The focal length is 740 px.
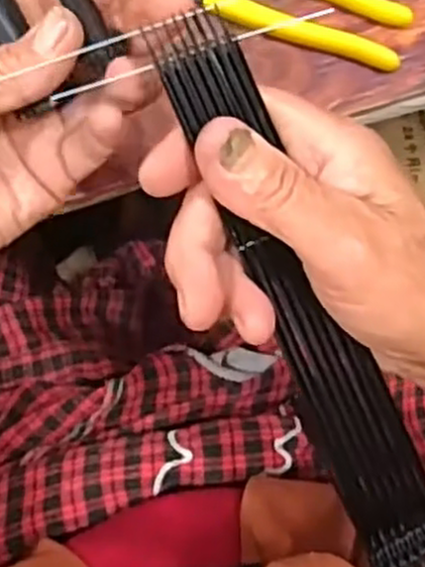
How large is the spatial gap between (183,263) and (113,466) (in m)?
0.230

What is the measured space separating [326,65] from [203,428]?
0.228 metres

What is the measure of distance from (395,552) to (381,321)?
120 millimetres

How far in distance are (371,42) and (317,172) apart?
0.530 ft

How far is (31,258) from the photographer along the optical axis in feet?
2.106

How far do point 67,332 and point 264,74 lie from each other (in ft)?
0.965

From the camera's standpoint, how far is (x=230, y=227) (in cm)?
25.9

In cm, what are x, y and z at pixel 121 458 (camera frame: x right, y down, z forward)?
(-5.2, 9.9, 45.2)

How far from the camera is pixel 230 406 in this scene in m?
0.503

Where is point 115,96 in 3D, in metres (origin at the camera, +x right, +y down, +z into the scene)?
(-0.033, -0.064, 0.250)

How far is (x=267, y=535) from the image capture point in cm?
39.2

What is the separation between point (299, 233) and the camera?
23.7 centimetres

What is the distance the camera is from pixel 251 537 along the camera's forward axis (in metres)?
0.396

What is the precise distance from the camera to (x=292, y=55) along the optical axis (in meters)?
0.383

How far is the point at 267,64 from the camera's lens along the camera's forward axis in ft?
1.246

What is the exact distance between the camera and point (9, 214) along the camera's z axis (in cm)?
29.0

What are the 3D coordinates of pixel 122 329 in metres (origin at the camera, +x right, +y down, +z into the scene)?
(-0.073, 0.036, 0.630)
